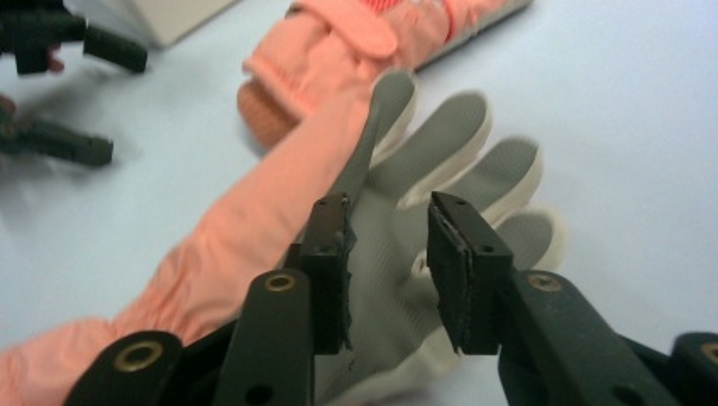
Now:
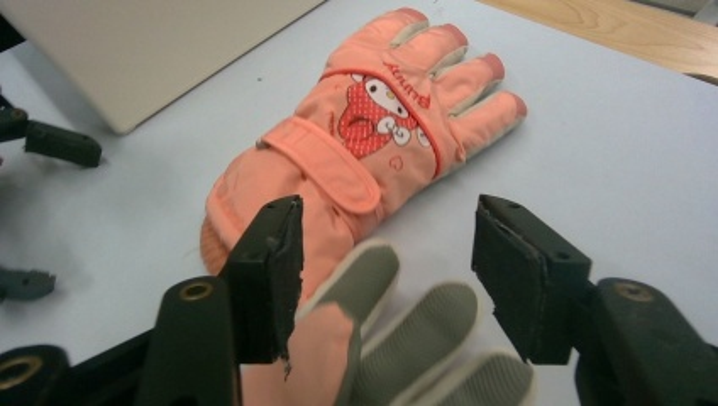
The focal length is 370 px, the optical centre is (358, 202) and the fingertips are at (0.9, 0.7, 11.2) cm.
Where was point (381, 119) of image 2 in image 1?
out of view
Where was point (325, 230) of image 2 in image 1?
[348, 71]
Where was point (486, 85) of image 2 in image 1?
out of view
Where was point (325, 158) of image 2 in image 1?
[349, 11]
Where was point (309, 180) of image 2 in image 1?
[333, 31]
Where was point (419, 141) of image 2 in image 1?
[433, 2]
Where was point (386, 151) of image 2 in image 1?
[403, 7]
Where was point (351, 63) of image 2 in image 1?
out of view
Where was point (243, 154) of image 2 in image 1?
[276, 23]
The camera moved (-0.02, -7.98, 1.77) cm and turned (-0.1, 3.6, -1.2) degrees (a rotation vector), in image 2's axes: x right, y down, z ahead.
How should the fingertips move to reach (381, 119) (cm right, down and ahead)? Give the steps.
Match in image 1: out of view, so can't triangulate
Depth by eye ≈ 18.5 cm
Right of the camera = (x - centre x) * depth / focal length = (381 - 358) * 18.5 / 370 = 1.1 cm
Down from the camera = (y - centre y) * depth / focal length = (119 - 202) * 18.5 / 370 = -4.2 cm
From the fingertips = (right, down, depth) - fingertips = (1.1, -4.2, 18.5) - (0.9, 0.7, 11.2) = (0.2, -4.9, 7.3) cm
Would the fingertips close on that exact spot? no
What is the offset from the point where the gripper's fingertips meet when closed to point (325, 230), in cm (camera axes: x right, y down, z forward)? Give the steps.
Match in image 1: (348, 71)
Lens distortion: small
Without the rotation = (348, 71) rotated by (0.1, -3.6, 1.2) degrees = (327, 69)
Parallax in y = 69 - 230 = -161 px
Pixels from centre = 69 - 202 = -133 px
Depth = (focal length * move down - pixels from centre * move ahead) / parallax = (370 * (-7.98) - (-133) * 1.77) / (-161) = (-2952.6 - (-235.41)) / (-161) = -2717.19 / (-161) = 16.9 cm
Right of the camera = (x - centre x) * depth / focal length = (325 - 358) * 16.9 / 370 = -1.5 cm
Down from the camera = (y - centre y) * depth / focal length = (230 - 202) * 16.9 / 370 = 1.3 cm
From the fingertips = (right, down, depth) - fingertips = (-1.5, 1.3, 16.9) - (0.9, 0.7, 11.2) = (-2.4, 0.6, 5.7) cm
Would the fingertips close on that exact spot? no
